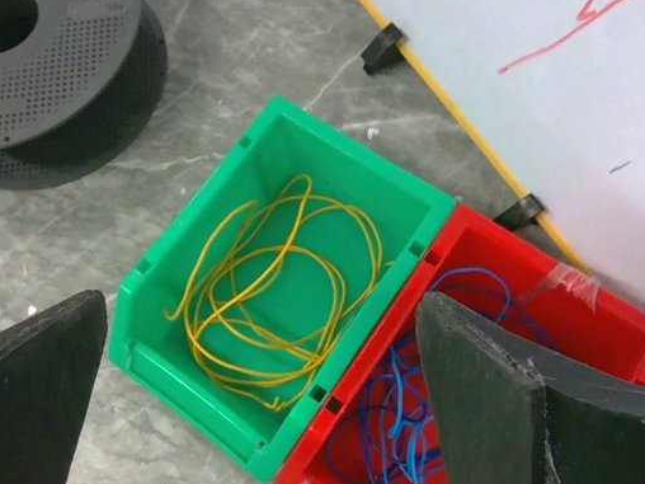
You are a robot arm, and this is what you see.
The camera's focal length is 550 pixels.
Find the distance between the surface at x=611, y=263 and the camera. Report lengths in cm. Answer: 33.2 centimetres
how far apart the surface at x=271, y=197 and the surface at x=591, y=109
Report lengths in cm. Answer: 19.4 centimetres
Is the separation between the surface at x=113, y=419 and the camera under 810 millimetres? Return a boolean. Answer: true
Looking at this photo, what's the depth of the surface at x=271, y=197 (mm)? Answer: 360 millimetres
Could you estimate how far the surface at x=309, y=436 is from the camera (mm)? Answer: 266 millimetres
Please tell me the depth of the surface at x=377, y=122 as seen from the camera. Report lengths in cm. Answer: 40.1 centimetres
